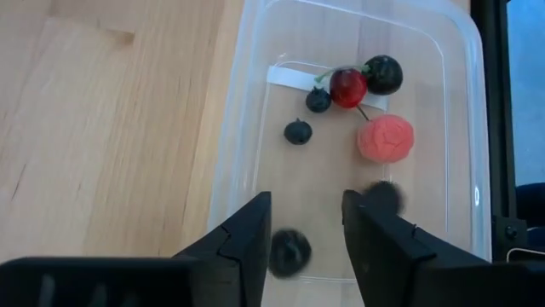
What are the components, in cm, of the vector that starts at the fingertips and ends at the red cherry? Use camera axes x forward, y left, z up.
(5.0, -3.3, 5.9)
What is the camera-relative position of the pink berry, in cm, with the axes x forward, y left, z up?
(15.7, -6.3, 1.0)
